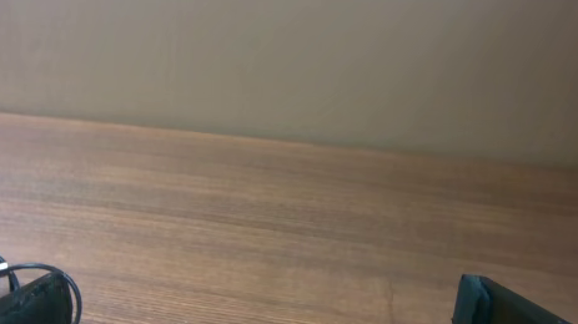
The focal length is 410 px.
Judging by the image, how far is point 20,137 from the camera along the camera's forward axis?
0.571 metres

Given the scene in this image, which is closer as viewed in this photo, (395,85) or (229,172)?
(229,172)

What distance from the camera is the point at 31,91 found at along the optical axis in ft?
2.103

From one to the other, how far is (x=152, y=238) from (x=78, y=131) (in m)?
0.311

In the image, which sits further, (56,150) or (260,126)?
(260,126)

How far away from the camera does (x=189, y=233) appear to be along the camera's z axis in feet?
1.351

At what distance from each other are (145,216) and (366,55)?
0.373 m

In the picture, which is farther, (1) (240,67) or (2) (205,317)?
(1) (240,67)

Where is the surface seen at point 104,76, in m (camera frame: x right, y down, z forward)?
(-0.293, -0.136, 0.621)

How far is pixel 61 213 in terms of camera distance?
1.378 feet

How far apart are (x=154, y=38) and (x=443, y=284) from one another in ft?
1.639

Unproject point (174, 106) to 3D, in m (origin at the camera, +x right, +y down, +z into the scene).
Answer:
(-0.184, -0.089, 0.638)

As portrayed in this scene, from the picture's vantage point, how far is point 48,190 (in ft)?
1.505

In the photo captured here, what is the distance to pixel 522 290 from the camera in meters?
0.381

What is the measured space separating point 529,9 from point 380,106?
23.1cm

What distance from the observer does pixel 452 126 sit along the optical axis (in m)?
0.627

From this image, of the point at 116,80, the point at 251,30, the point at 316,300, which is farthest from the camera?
the point at 116,80

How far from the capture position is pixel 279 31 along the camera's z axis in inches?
22.63

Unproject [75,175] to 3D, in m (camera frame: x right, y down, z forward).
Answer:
(-0.267, 0.016, 0.492)

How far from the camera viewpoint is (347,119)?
0.631 metres

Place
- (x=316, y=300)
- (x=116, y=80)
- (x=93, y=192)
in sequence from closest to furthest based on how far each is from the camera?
(x=316, y=300)
(x=93, y=192)
(x=116, y=80)

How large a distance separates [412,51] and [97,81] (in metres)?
0.483
